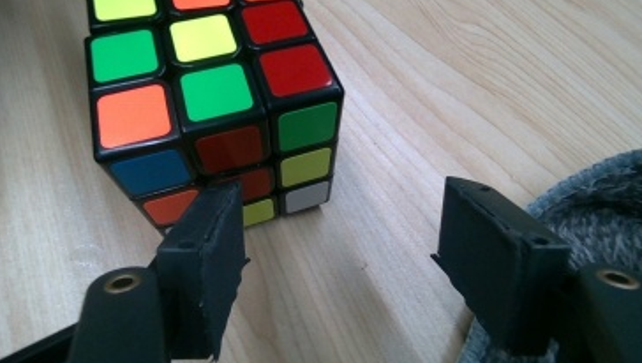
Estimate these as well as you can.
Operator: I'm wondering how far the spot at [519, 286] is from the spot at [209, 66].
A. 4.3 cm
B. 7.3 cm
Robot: B. 7.3 cm
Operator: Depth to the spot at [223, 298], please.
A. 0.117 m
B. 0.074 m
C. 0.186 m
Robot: B. 0.074 m
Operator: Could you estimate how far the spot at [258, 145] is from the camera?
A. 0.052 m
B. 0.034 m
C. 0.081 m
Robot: C. 0.081 m
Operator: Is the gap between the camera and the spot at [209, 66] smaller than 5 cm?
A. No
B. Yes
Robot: A. No
